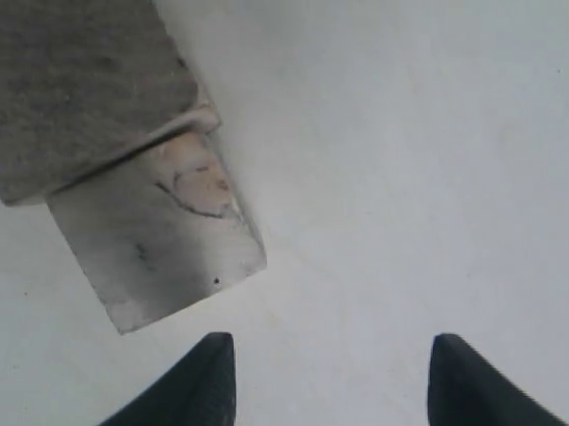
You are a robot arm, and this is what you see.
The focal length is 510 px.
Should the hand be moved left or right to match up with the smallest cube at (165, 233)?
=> For the smallest cube at (165, 233), it's left.
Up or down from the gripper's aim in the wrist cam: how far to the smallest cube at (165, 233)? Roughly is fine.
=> Jog 3 cm up.
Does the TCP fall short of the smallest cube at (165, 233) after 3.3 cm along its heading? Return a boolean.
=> False
